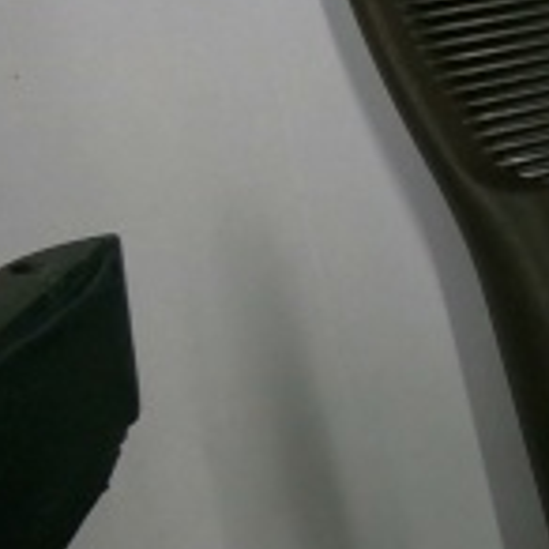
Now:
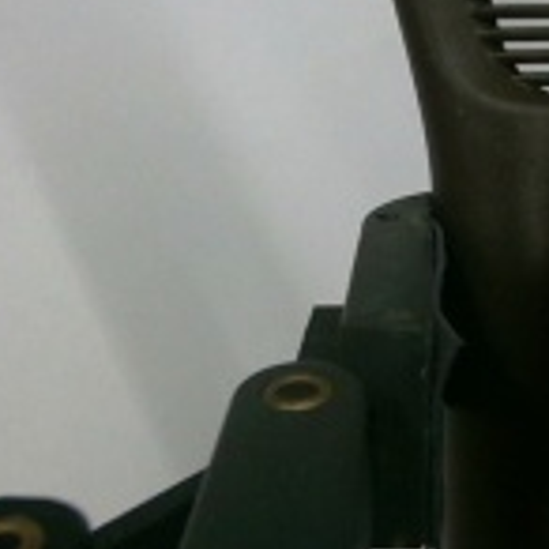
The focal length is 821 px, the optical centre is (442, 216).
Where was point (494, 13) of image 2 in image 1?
moved
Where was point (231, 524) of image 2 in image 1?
on the gripper
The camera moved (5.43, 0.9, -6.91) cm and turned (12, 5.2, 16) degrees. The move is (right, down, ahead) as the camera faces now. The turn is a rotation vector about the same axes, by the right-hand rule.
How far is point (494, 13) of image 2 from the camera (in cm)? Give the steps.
Same point in image 1: it moved, so can't triangulate
Estimated depth: about 7.8 cm
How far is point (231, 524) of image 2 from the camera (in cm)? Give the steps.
Same point in image 1: it moves with the camera, so can't triangulate
Estimated depth: about 5.3 cm
